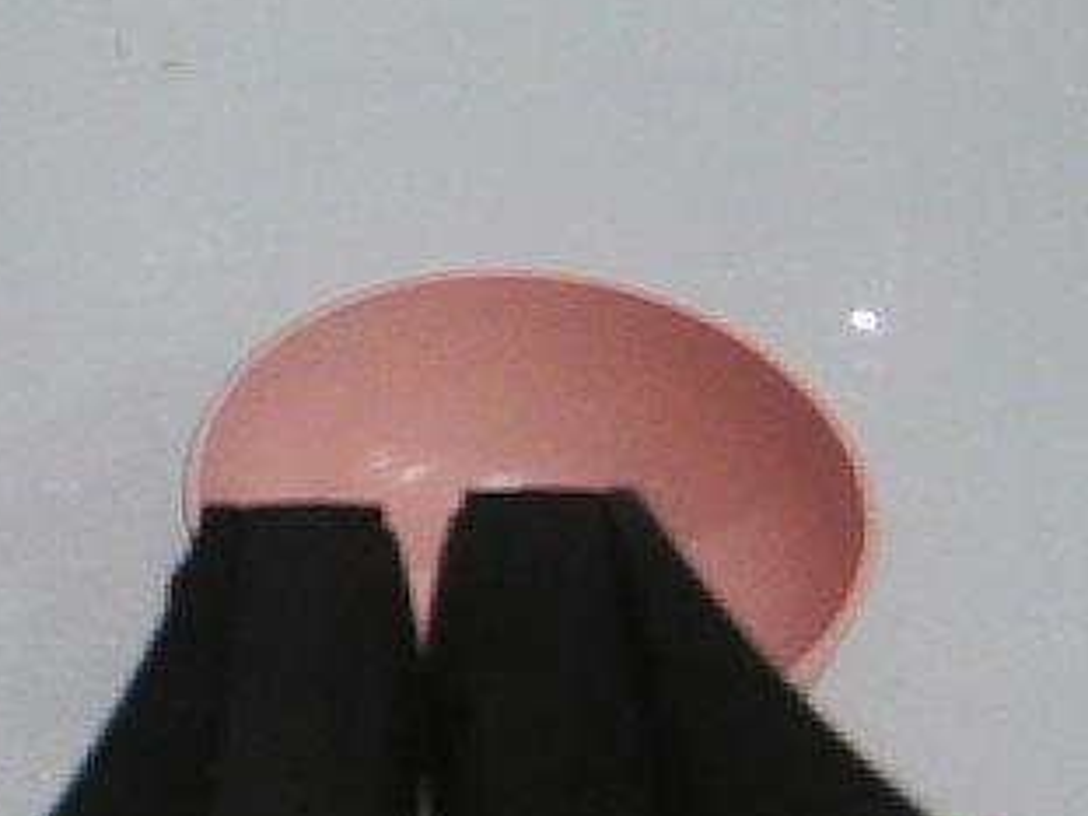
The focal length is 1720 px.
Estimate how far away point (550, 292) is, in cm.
40.1
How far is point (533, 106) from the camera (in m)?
0.575
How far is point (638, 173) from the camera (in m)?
0.541
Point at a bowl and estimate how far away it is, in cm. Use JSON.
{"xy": [418, 390], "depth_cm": 39.7}
